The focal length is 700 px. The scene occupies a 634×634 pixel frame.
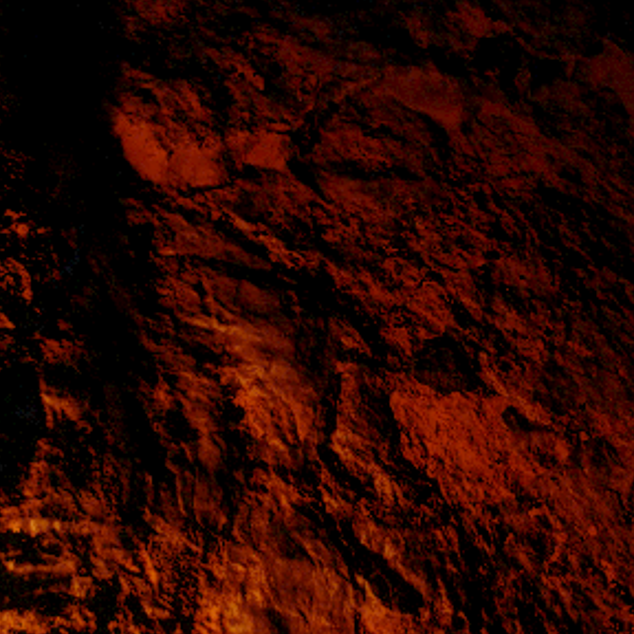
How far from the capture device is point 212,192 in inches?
89.7

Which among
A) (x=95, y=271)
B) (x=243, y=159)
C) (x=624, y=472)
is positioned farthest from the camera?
(x=243, y=159)

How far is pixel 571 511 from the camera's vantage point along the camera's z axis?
197cm

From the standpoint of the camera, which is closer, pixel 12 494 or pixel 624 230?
pixel 12 494

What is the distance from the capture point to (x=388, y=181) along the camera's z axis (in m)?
2.24

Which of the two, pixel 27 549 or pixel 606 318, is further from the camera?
pixel 606 318

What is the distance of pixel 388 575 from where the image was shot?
1.99 meters

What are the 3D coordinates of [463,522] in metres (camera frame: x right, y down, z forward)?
(0.42, 0.58, 2.00)

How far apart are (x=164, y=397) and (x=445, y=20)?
156 centimetres

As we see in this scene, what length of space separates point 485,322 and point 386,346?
31cm

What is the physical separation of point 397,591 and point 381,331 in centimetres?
73

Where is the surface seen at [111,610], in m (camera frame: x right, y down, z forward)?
(-0.50, 0.72, 1.86)

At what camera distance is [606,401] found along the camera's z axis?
6.61 feet

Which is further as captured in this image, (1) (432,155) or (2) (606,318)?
(1) (432,155)

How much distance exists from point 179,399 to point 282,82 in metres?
1.13

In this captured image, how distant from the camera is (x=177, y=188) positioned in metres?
2.28

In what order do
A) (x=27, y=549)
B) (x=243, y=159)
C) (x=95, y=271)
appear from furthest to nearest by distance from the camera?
(x=243, y=159) > (x=95, y=271) > (x=27, y=549)

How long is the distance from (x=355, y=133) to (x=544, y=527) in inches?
53.3

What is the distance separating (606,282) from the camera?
2.09 metres

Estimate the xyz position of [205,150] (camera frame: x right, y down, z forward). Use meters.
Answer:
(-0.36, -0.55, 2.32)

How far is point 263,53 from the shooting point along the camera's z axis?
2.44 metres

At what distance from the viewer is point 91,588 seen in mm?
1860

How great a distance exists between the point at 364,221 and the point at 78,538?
3.89 ft
